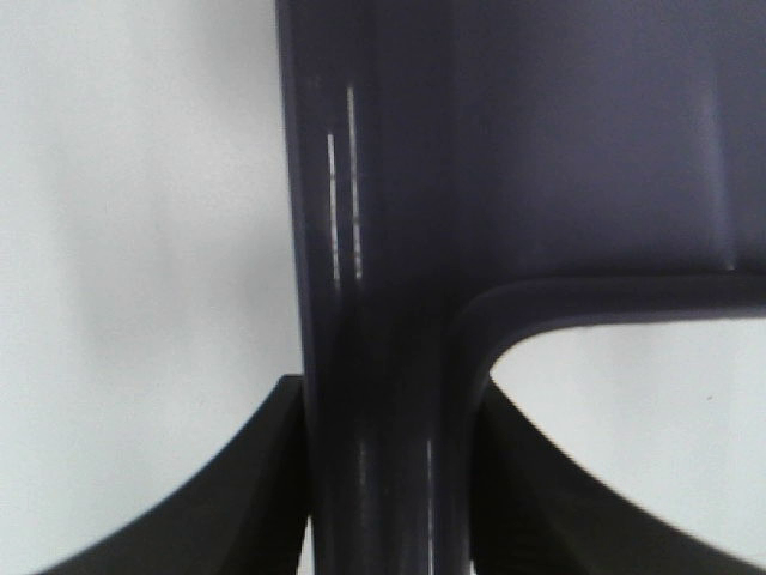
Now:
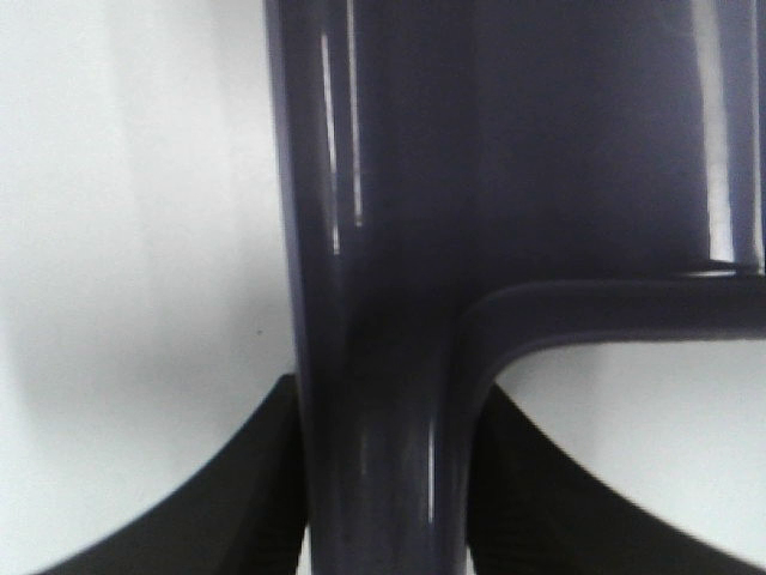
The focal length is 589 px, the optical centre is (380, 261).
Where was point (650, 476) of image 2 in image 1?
[534, 386]
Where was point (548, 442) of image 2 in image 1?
on the gripper
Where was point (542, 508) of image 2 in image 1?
on the gripper
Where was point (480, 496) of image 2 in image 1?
on the gripper
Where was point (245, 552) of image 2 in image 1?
on the gripper
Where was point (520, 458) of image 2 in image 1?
on the gripper
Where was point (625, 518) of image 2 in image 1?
on the gripper
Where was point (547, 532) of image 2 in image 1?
on the gripper
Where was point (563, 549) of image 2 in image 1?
on the gripper
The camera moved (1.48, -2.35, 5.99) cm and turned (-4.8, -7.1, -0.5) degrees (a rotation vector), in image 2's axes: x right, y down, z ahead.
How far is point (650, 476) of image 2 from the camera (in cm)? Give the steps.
Match in image 1: (534, 386)
Lens distortion: small
With the camera's turn undone = (534, 386) rotated by (4.8, 7.1, 0.5) degrees = (611, 341)
Disparity in y = 341 - 476 = -135 px
Pixels from centre = 341 - 261 = 80 px
Depth = (focal length * move down - pixels from centre * move ahead) / disparity = (589 * (-2.35) - 80 * 5.99) / (-135) = (-1384.15 - 479.2) / (-135) = -1863.35 / (-135) = 13.8 cm
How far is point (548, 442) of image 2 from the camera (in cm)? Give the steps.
Match in image 1: it moves with the camera, so can't triangulate
Depth by eye ≈ 9.0 cm
